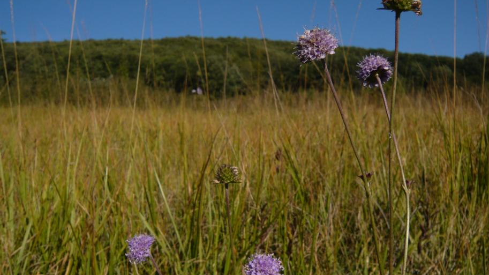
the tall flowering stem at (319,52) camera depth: 26.7 centimeters.
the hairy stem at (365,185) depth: 23.9 centimeters.
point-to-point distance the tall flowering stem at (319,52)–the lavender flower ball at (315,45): 0.5 centimeters.
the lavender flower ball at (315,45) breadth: 2.5 centimeters.
